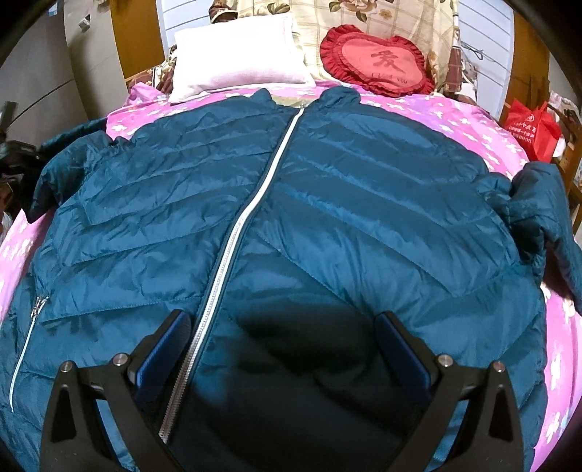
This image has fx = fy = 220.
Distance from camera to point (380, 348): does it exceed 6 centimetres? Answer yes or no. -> Yes
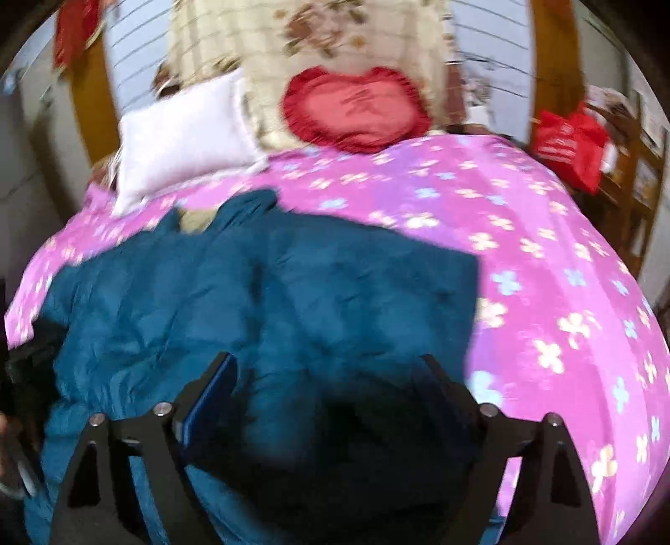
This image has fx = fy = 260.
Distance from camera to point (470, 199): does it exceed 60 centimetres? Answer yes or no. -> No
